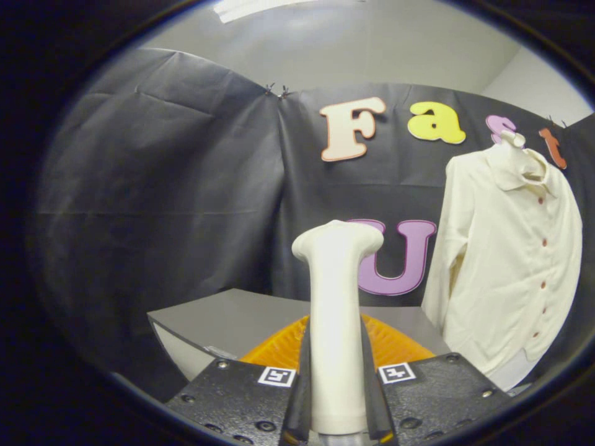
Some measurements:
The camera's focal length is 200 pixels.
Next: the cream button-up shirt at pixel (509, 260) or the grey table at pixel (234, 319), which is closer to the camera? the cream button-up shirt
Next: the spot at pixel (191, 303) or the spot at pixel (405, 350), which is closer to the camera? the spot at pixel (405, 350)
Next: the spot at pixel (498, 193) or the spot at pixel (429, 142), which is closer to the camera? the spot at pixel (498, 193)
Next: the spot at pixel (419, 350) or the spot at pixel (468, 131), which is closer to the camera? the spot at pixel (419, 350)
distance camera the spot at pixel (406, 142)
Use mm. 587 millimetres
How far is the grey table at pixel (234, 319) located from the spot at pixel (429, 142)? Use mm. 830 millimetres
